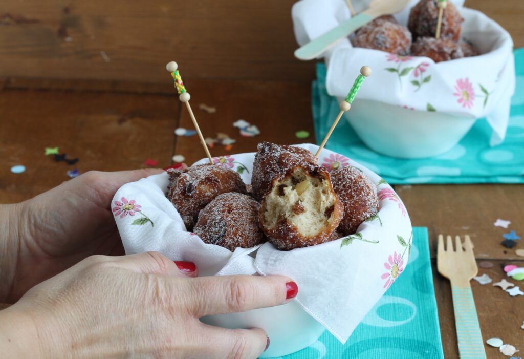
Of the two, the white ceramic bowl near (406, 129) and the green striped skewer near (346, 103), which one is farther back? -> white ceramic bowl
